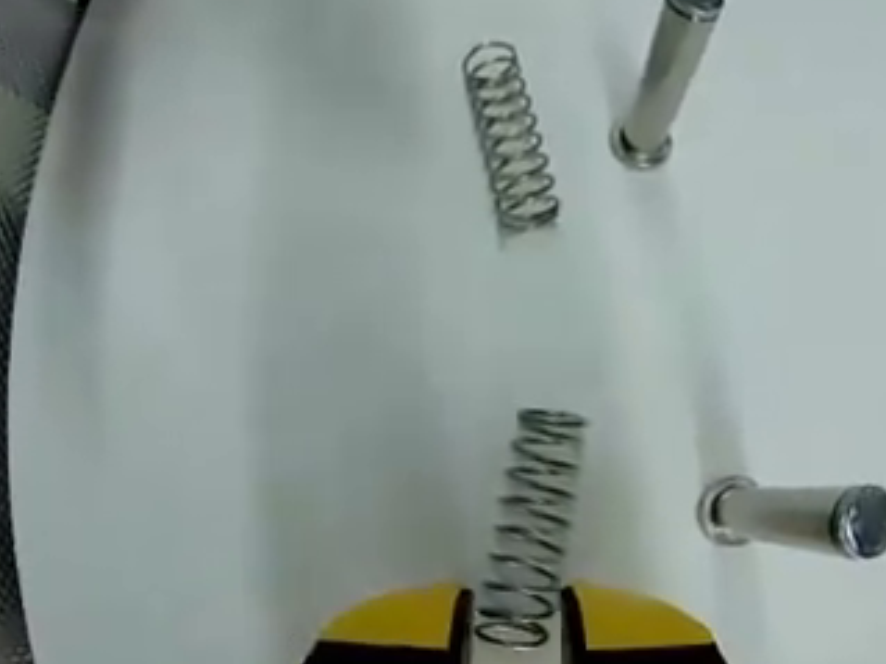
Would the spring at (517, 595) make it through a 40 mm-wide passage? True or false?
True
